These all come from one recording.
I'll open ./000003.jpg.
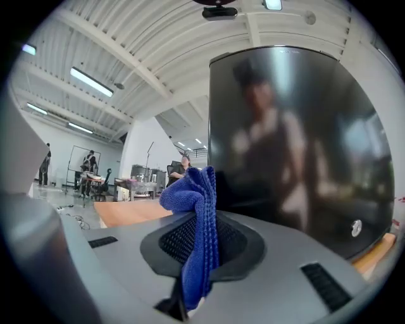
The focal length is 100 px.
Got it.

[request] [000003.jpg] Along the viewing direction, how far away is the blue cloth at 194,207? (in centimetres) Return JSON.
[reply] {"value_cm": 9.7}
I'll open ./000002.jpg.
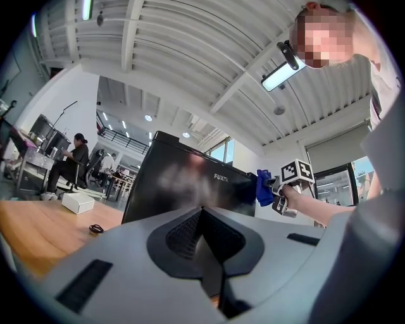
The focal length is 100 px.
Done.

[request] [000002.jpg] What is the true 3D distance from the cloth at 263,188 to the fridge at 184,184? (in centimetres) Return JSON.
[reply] {"value_cm": 31.8}
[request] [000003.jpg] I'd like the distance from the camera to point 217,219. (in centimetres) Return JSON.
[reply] {"value_cm": 8.6}
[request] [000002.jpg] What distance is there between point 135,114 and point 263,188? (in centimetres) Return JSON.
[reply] {"value_cm": 655.1}
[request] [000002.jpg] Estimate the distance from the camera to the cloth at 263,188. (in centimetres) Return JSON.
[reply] {"value_cm": 33.6}
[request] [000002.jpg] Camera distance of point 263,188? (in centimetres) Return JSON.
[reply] {"value_cm": 33.8}
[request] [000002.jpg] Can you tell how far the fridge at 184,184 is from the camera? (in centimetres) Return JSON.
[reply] {"value_cm": 22.0}
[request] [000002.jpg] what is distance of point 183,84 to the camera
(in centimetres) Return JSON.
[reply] {"value_cm": 151.5}
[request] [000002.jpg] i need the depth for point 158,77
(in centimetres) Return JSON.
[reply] {"value_cm": 140.6}
